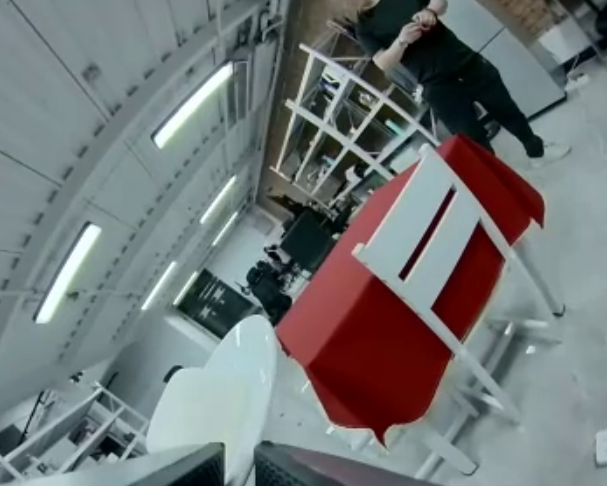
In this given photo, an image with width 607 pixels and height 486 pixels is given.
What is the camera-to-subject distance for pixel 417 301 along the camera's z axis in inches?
23.16

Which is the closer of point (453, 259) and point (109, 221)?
point (453, 259)

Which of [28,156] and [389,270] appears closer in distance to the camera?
[389,270]

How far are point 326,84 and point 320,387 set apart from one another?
306.9 centimetres

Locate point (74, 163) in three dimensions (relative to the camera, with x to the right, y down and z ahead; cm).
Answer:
(-175.7, -77.4, 166.9)

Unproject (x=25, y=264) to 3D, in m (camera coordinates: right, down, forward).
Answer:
(-2.192, 0.012, 1.410)

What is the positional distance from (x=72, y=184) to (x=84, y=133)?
41.6 centimetres

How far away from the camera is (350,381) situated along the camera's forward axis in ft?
1.729

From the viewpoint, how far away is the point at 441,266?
0.618 meters

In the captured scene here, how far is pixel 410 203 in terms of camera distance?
24.12 inches

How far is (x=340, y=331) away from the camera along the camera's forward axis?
546 millimetres

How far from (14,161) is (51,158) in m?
0.307

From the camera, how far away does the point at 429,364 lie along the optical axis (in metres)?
0.594

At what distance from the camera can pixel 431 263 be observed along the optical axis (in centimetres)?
61.0

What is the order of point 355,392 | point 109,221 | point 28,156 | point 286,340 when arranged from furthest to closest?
point 109,221
point 28,156
point 286,340
point 355,392

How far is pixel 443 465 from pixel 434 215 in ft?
2.950

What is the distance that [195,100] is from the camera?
7.606 feet
